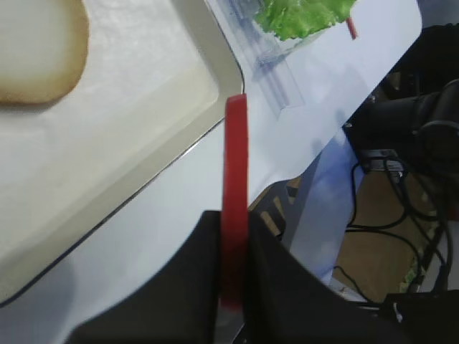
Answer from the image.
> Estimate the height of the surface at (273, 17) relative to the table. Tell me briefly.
Relative to the table, the height of the surface at (273, 17) is 1.8 cm.
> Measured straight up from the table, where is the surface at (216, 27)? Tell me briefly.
Relative to the table, the height of the surface at (216, 27) is 2.4 cm.
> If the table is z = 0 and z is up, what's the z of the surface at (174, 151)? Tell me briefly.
The surface at (174, 151) is 1.9 cm above the table.
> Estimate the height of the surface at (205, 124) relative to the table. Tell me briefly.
Relative to the table, the height of the surface at (205, 124) is 1.6 cm.
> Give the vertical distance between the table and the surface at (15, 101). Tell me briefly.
Measured up from the table, the surface at (15, 101) is at 1.7 cm.
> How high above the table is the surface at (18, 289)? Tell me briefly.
Measured up from the table, the surface at (18, 289) is at 2.2 cm.
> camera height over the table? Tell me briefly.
The lens's height over the table is 26.1 cm.
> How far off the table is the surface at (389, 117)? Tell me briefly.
Relative to the table, the height of the surface at (389, 117) is 3.4 cm.
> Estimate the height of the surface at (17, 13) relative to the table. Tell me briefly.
Relative to the table, the height of the surface at (17, 13) is 1.7 cm.
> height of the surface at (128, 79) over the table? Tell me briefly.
Relative to the table, the height of the surface at (128, 79) is 0.0 cm.
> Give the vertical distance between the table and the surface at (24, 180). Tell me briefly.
Relative to the table, the height of the surface at (24, 180) is 0.0 cm.
